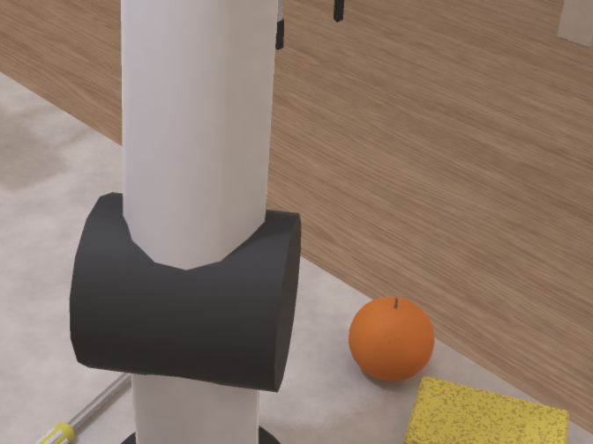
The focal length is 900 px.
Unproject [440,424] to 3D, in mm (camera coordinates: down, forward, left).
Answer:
(145, 648, -103)

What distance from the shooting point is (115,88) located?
8.301 feet

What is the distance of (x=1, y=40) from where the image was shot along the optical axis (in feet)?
9.09

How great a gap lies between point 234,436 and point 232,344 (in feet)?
0.32

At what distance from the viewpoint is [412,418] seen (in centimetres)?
65.1

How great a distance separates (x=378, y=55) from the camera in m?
2.80

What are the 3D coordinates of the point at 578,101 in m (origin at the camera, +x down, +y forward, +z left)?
(-0.345, 2.588, -0.808)

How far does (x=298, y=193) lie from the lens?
2.11 metres

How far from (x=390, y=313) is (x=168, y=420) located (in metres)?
0.24

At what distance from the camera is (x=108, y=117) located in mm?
2385

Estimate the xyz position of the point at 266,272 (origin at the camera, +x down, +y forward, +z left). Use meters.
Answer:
(0.026, 0.460, 0.015)

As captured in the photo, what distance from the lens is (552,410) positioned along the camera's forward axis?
2.180 ft

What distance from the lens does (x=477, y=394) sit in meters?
0.68

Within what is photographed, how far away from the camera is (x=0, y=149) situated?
101.8 cm

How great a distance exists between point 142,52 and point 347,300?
0.44 metres

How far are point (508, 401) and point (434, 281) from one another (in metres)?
1.19

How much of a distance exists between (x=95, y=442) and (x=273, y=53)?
0.36m

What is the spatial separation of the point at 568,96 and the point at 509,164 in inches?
18.89
